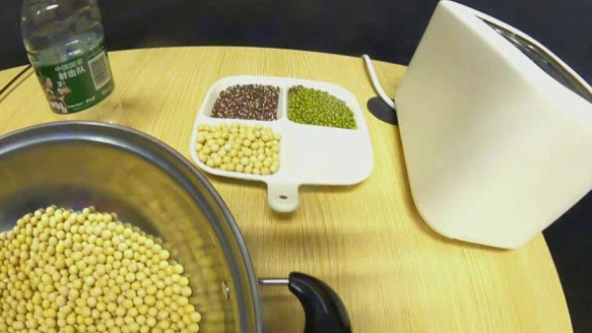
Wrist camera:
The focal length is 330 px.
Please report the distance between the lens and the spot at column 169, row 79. 33.6 centimeters.
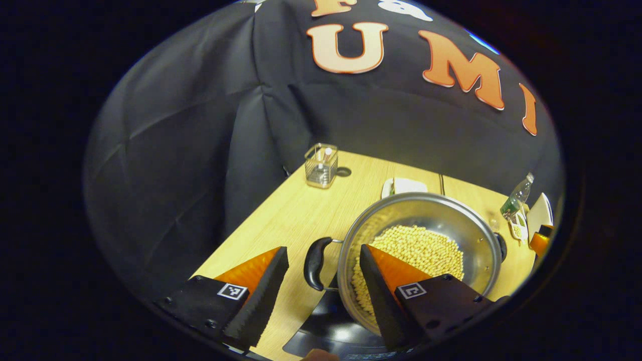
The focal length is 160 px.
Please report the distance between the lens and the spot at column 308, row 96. 58.1 centimeters.
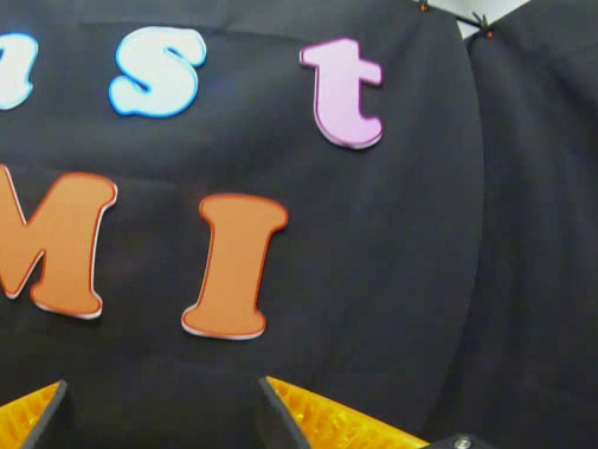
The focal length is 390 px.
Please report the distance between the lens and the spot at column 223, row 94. 54.9 centimeters.
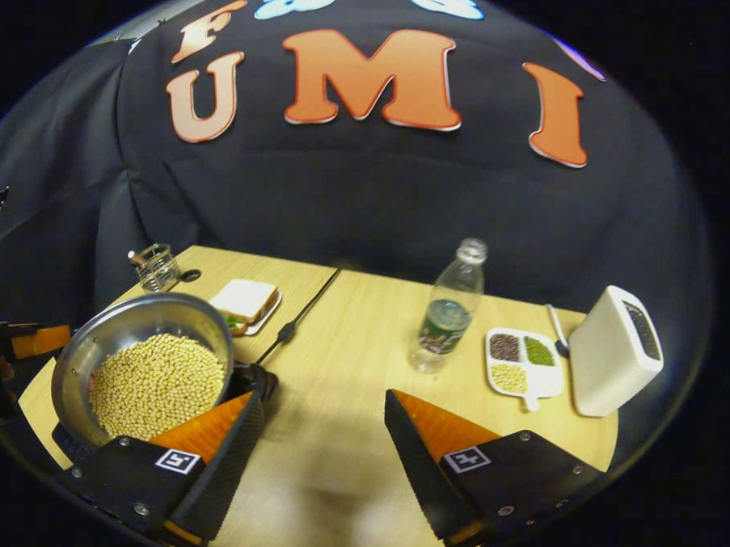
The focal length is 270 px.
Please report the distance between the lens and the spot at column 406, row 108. 37.6 centimeters.
